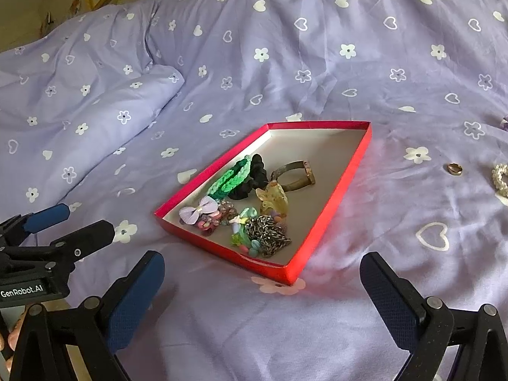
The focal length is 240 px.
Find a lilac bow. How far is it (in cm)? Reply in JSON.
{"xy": [188, 214], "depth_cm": 26.3}
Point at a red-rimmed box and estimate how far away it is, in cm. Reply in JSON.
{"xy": [332, 145], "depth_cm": 35.7}
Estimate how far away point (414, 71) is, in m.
0.427
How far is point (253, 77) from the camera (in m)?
0.611
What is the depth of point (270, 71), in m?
0.584
